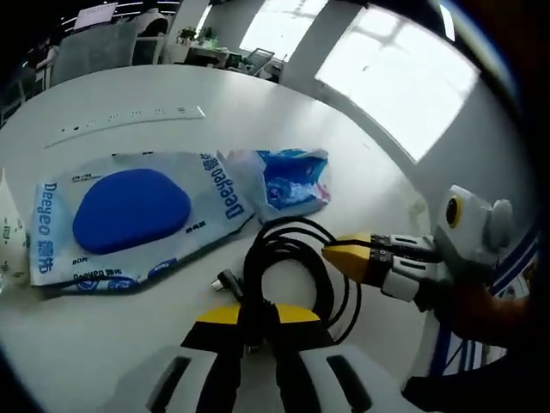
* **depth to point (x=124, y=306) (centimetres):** 10
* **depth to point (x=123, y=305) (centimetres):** 10
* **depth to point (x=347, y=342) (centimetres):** 15
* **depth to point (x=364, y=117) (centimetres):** 162
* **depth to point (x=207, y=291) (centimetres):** 13
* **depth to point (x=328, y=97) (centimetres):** 184
